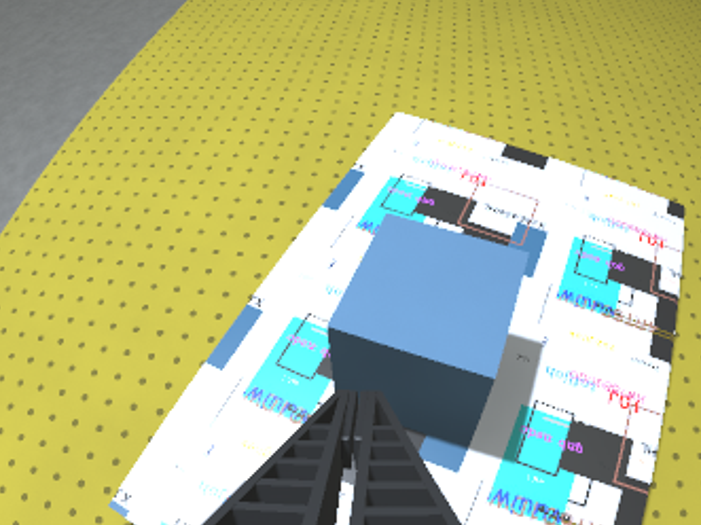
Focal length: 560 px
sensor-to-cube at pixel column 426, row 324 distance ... 0.150m
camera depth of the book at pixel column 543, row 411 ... 0.180m
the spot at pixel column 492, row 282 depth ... 0.159m
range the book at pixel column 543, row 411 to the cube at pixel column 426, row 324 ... 0.065m
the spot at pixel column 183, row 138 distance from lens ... 0.315m
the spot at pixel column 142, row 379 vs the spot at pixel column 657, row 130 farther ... the spot at pixel column 657, row 130
